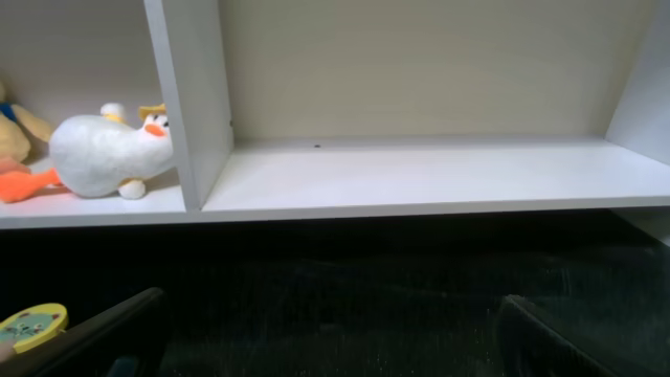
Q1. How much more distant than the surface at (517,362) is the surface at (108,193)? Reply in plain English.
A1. Along the optical axis, the surface at (108,193) is offset behind the surface at (517,362) by 24.1 centimetres.

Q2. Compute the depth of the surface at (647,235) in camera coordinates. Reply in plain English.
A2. The surface at (647,235) appears at a camera distance of 42.2 centimetres.

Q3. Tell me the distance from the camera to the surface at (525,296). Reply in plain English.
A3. The depth at the surface at (525,296) is 33.1 centimetres.

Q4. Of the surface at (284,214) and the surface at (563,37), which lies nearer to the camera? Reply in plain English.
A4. From the camera's viewpoint, the closer of the surface at (284,214) and the surface at (563,37) is the surface at (284,214).

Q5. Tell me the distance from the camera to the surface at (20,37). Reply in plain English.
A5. The distance between the lens and the surface at (20,37) is 38.3 centimetres.

